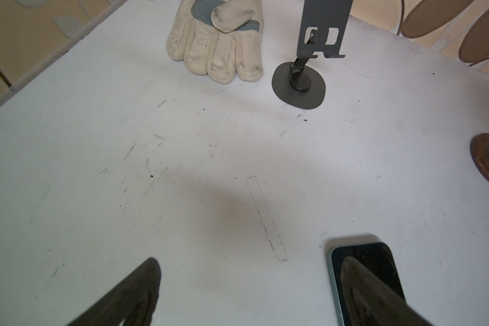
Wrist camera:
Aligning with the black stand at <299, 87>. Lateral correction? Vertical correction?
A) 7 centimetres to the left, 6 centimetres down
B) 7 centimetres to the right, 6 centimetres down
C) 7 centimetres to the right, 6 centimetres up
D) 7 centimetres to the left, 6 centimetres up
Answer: C)
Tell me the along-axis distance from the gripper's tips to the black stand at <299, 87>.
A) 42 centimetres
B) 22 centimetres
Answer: B)
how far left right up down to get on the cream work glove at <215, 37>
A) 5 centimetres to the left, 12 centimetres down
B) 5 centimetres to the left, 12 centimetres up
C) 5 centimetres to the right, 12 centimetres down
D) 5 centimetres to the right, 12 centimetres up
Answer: B)
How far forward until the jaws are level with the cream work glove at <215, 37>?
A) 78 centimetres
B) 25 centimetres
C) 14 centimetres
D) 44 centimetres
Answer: B)
